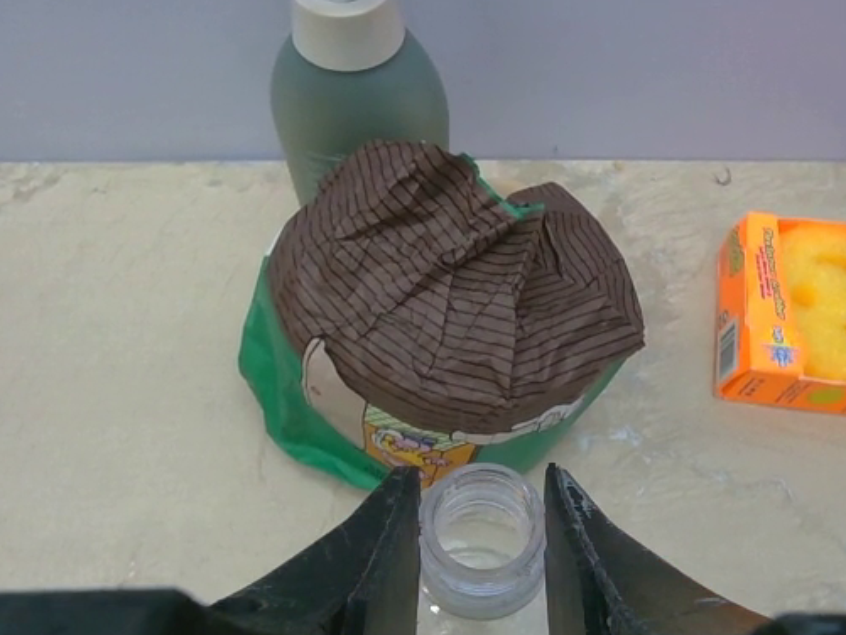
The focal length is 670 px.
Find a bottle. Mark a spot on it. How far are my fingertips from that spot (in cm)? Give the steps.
Where the fingertips would meet: at (483, 483), depth ≈ 14.9 cm
Bottle: at (353, 80), depth ≈ 28.1 cm
Ahead = object depth - fingertip depth = 28.1 - 14.9 = 13.2 cm
Right of the fingertips ≈ -5.6 cm
Down from the fingertips ≈ -15.5 cm
Straight-line distance = √(ahead² + right² + down²) = √(13.2² + (-5.6)² + (-15.5)²) = 21.1 cm
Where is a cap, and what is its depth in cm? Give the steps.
Position in the image: (347, 29)
Opposite edges: (292, 29), (404, 29)
Apparent size = 404 - 292 = 112 px
Real size ≈ 4.5 cm
Depth = focal length × real size / apparent size = 670 × 4.5 / 112 = 26.9 cm
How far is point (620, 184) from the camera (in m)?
0.439
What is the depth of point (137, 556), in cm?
32.9
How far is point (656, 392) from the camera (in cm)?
38.1
